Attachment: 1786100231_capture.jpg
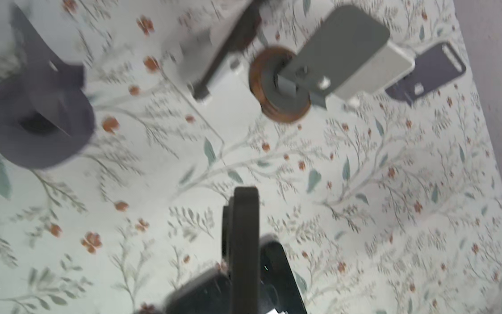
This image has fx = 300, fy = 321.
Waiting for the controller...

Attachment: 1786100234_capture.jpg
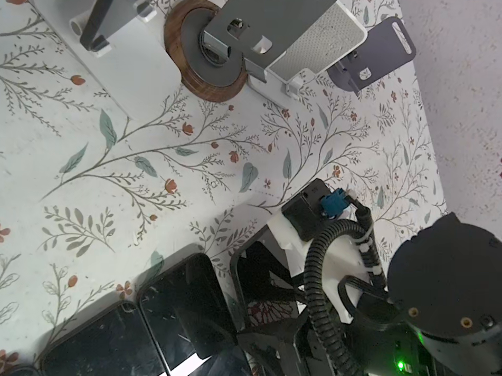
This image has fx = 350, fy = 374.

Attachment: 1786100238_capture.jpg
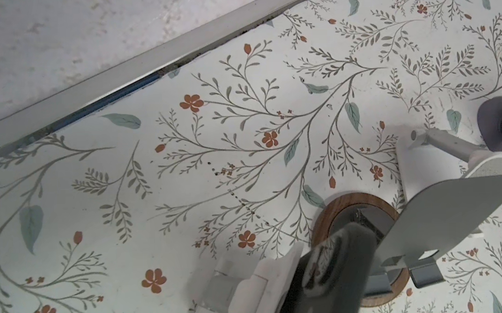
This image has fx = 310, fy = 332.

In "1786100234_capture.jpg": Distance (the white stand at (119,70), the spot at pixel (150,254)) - 6 inches
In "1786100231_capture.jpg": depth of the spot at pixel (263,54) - 15 inches
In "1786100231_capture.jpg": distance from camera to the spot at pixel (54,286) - 10 inches
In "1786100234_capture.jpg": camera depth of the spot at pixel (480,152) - 26 inches
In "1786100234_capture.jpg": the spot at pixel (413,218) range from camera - 23 inches
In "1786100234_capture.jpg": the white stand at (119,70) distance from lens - 11 inches
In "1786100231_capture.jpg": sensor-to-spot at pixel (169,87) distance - 13 inches
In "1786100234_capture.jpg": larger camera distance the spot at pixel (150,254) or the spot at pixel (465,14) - The spot at pixel (465,14)
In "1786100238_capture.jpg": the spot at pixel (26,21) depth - 11 inches
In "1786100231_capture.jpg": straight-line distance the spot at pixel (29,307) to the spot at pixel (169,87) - 9 inches
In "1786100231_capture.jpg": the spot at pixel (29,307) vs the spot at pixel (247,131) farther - The spot at pixel (247,131)
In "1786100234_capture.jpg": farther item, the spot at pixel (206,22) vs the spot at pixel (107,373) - The spot at pixel (206,22)
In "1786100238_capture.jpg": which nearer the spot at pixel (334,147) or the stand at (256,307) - The stand at (256,307)
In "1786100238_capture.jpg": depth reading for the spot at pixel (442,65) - 14 inches
